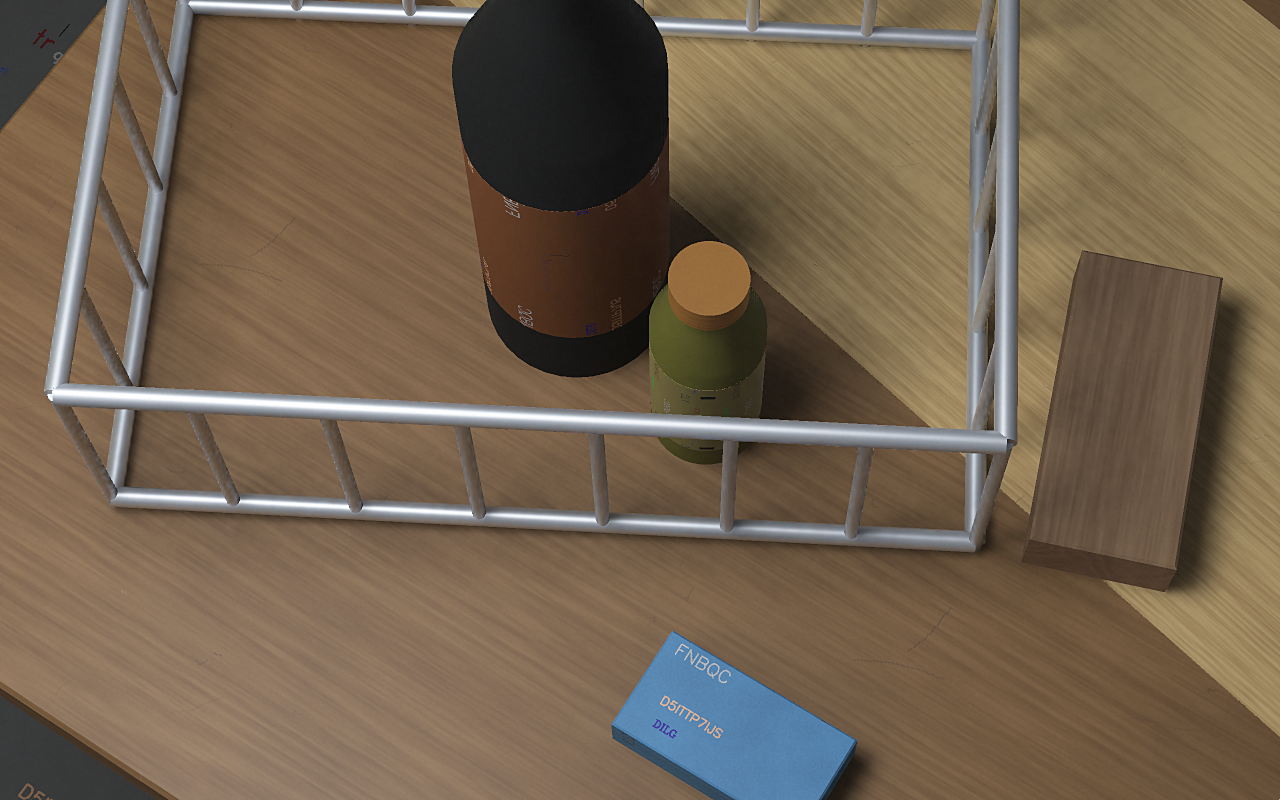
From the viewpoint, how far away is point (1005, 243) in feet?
3.177

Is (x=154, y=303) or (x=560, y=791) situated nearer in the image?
(x=560, y=791)

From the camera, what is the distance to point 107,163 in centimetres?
111.7

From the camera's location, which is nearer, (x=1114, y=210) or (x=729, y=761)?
(x=729, y=761)

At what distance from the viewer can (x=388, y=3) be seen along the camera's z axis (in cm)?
114.6

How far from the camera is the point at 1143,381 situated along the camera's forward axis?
1.039 meters

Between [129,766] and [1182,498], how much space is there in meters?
0.422

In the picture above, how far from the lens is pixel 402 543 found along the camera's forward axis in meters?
1.049

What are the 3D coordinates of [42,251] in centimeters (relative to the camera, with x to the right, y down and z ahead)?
(-25.1, -6.2, 110.2)

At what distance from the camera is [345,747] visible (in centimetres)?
101.7

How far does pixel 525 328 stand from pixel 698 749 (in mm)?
182

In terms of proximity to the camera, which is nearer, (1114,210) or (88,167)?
(88,167)

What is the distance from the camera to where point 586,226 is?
0.949 meters

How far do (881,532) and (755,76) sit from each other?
0.714 ft

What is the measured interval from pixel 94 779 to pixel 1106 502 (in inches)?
43.86

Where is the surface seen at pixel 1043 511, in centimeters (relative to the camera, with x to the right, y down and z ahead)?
(15.7, 4.3, 101.9)

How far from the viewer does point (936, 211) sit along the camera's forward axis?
3.617ft

